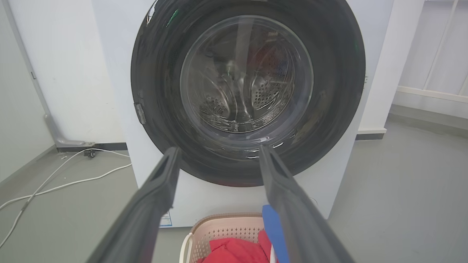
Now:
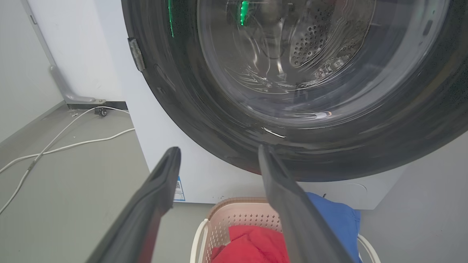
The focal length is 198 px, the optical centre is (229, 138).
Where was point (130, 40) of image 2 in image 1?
[135, 104]
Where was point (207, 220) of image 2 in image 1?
[191, 233]
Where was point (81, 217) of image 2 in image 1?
[76, 249]
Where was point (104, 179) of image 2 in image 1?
[96, 214]
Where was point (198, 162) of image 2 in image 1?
[182, 189]
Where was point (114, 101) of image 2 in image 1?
[102, 143]
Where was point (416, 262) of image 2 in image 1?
[365, 259]
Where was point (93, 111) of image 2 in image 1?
[82, 153]
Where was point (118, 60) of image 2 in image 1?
[123, 116]
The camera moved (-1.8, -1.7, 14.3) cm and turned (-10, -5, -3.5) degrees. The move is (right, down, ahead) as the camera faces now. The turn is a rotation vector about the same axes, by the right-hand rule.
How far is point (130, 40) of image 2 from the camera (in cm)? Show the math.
Same point in image 1: (135, 104)
Lens distortion: small
Corrected for the turn = (135, 104) rotated by (10, 5, 3.5) degrees = (155, 64)
Disparity in x = 155 - 130 = 25 px
Pixels from centre = 155 - 229 = -74 px
Depth = (focal length · move right - pixels from centre · move ahead) / disparity = (198 · (-1.8) - (-74) · 14.3) / 25 = (-356.4 - (-1058.2)) / 25 = 701.8 / 25 = 28.1 cm
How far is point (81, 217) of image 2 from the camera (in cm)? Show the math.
Same point in image 1: (76, 249)
Lens distortion: too large to triangulate
Depth ≈ 57.3 cm
